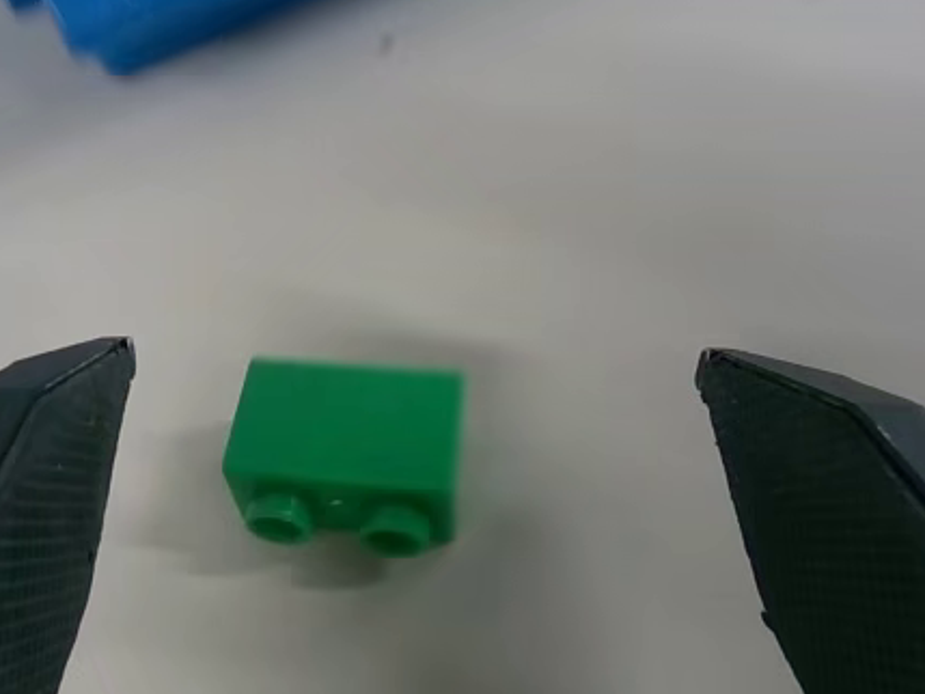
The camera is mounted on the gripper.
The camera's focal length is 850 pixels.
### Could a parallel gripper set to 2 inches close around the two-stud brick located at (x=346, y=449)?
yes

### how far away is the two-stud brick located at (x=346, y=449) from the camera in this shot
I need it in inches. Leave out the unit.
4.3

